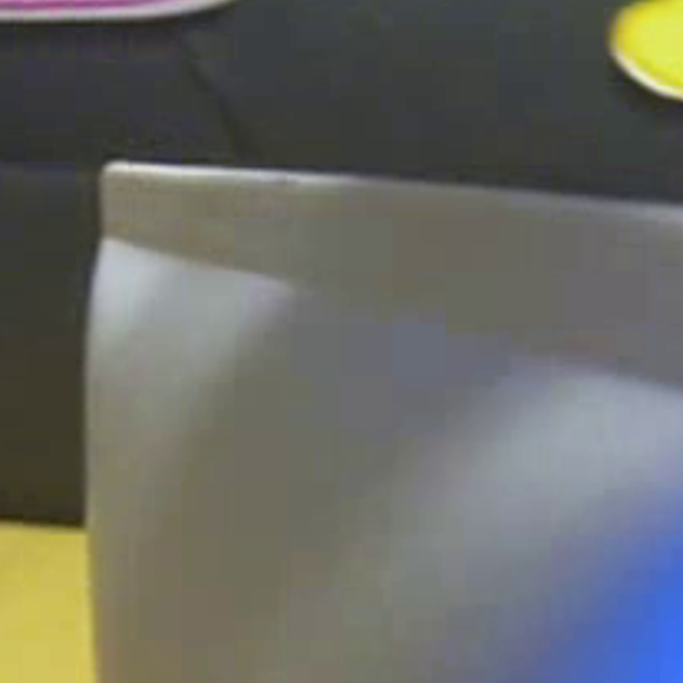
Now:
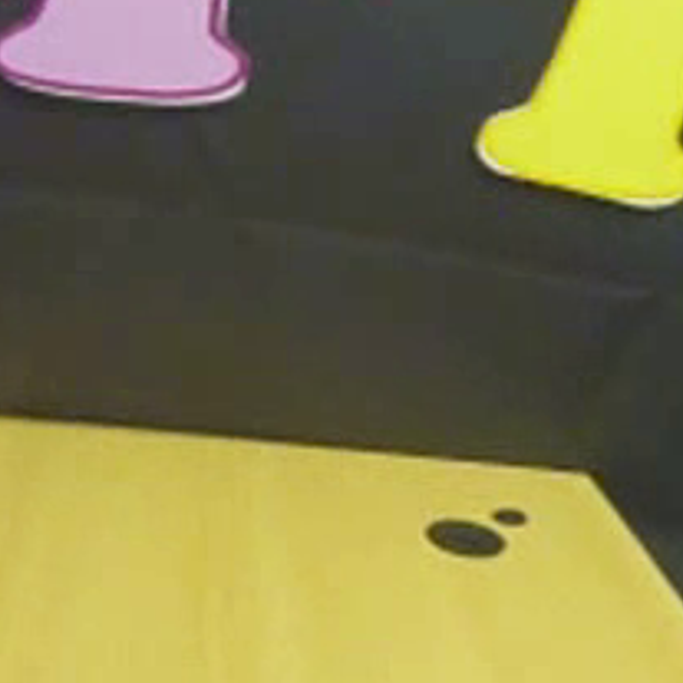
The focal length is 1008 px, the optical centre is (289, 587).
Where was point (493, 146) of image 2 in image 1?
[639, 52]
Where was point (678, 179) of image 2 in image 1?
out of view
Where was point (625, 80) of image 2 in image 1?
out of view
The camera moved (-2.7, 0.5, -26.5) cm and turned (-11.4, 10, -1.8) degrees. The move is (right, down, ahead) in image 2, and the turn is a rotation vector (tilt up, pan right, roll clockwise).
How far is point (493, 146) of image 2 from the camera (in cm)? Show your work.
Same point in image 1: (639, 52)
Lens distortion: too large to triangulate
Depth ~ 56.7 cm
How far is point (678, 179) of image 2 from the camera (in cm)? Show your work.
Same point in image 1: out of view, so can't triangulate
Depth ~ 58.7 cm
